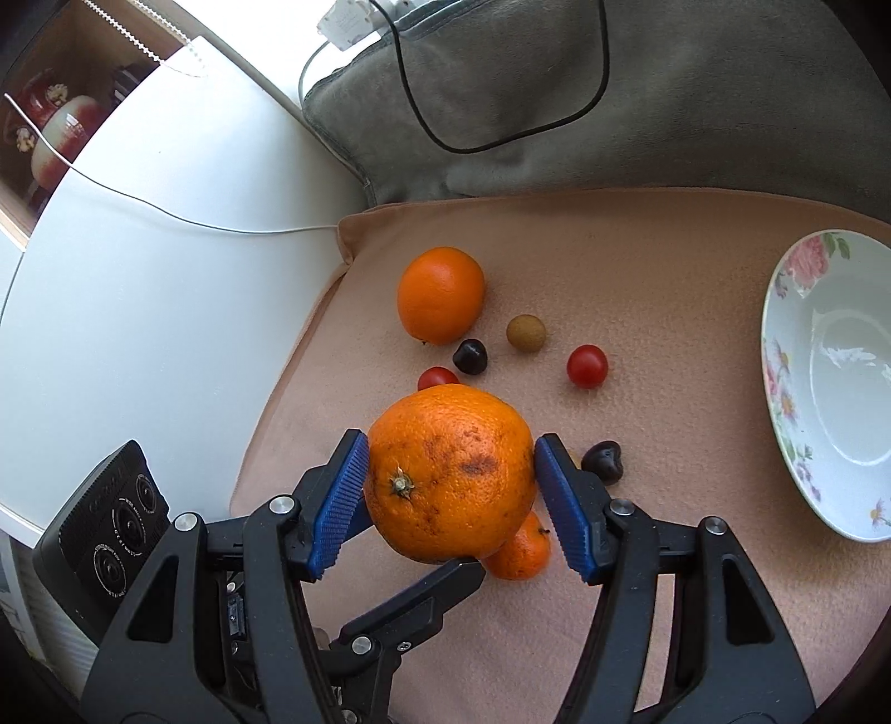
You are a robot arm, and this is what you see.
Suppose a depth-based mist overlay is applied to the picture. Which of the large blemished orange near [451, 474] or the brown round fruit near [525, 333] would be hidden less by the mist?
The large blemished orange
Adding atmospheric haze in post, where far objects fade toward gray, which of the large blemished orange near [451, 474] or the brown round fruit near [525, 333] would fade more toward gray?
The brown round fruit
